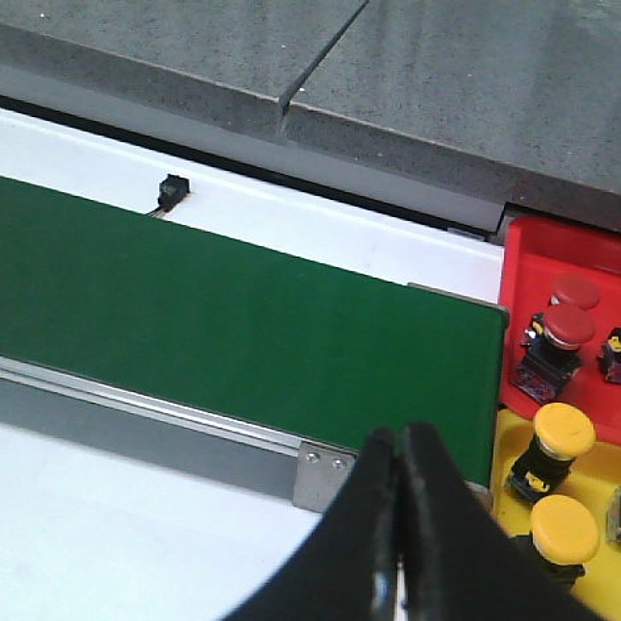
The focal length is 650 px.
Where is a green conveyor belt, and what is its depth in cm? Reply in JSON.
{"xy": [140, 303], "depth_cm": 41.6}
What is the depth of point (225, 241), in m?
0.47
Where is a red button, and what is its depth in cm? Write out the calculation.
Pixel: (578, 290)
Edge pixels: (552, 283), (599, 297)
Span in pixels = sqrt((599 - 552)^2 + (297 - 283)^2) = 49 px
Real span: about 3.6 cm
Depth = focal length * real span / span in pixels = 650 * 3.6 / 49 = 47.8 cm
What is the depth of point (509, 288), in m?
0.55
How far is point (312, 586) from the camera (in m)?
0.07
